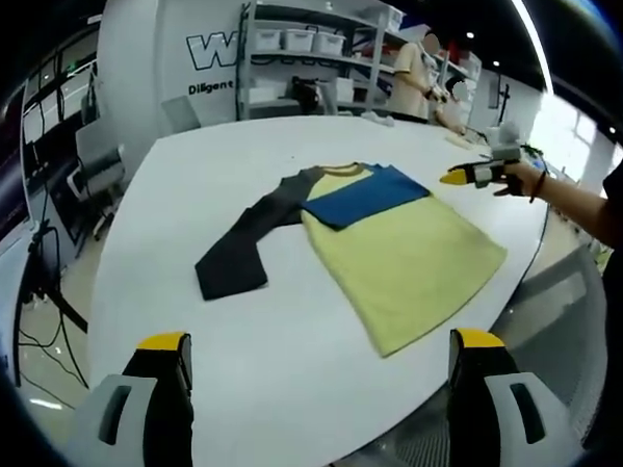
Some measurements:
Find the depth of the garment at (400, 251). Answer in m. Format: JSON -> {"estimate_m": 0.326}
Determine whether point (305, 225) is positioned at a distance of less than 0.2 m from the camera. Format: JSON -> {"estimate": false}
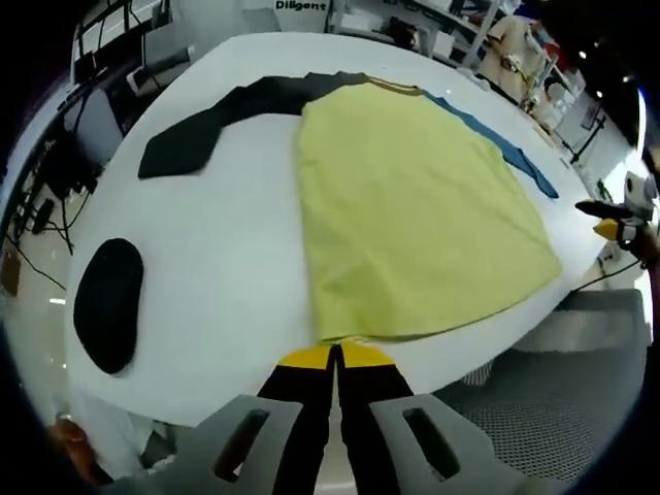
Find the depth of point (328, 297). Answer in m. Format: JSON -> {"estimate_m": 0.138}
Determine whether the white table at (217, 258) is positioned at a distance of less than 0.09 m from the camera. Format: JSON -> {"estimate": false}
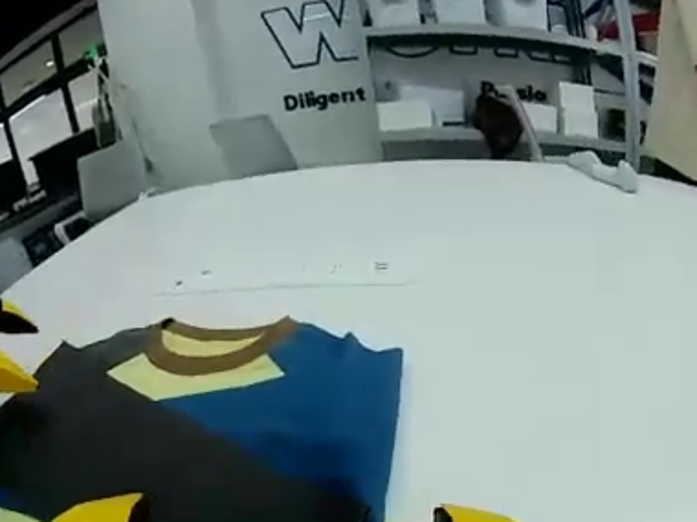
Find the depth of the garment at (222, 458). Answer in m. Format: JSON -> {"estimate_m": 0.185}
Determine whether point (417, 191) is positioned at a distance of less than 1 m from the camera. Format: JSON -> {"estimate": true}
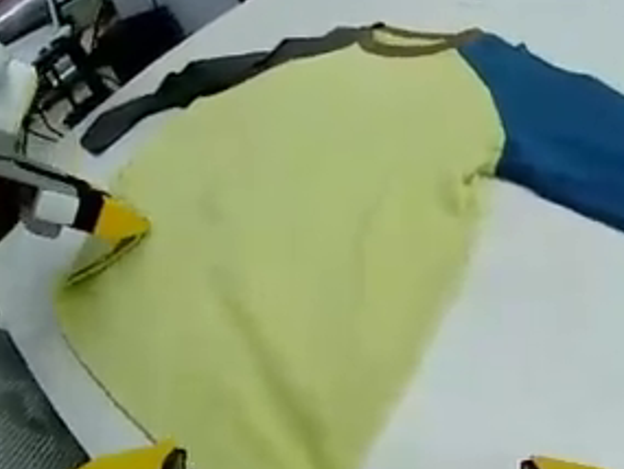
Find the depth of point (537, 174). Answer in m. Format: JSON -> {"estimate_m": 0.253}
Determine whether the shirt at (294, 226) is positioned at a distance of less than 0.14 m from the camera. Format: JSON -> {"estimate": false}
